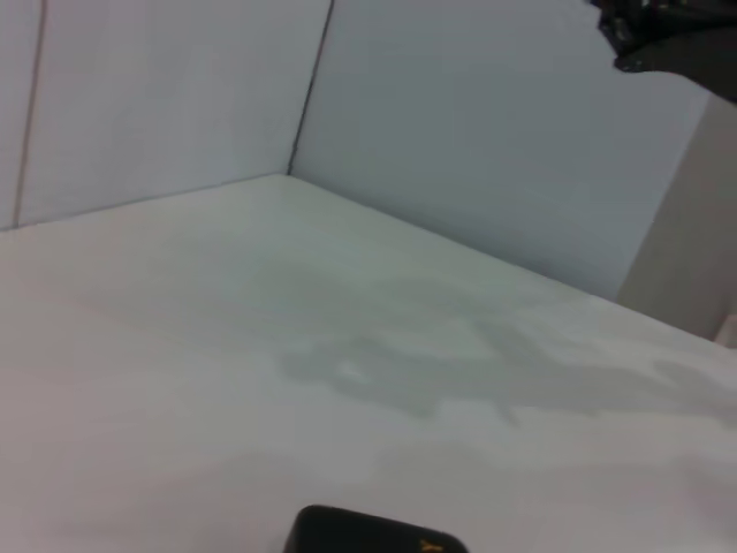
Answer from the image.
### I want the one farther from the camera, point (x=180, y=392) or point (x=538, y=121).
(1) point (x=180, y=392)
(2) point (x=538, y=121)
(2) point (x=538, y=121)

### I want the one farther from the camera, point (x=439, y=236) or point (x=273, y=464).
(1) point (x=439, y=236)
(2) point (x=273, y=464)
(1) point (x=439, y=236)

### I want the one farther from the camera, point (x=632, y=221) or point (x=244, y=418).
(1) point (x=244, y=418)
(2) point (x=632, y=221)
(2) point (x=632, y=221)

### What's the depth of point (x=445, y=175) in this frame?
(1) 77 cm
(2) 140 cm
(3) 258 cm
(1) 77 cm

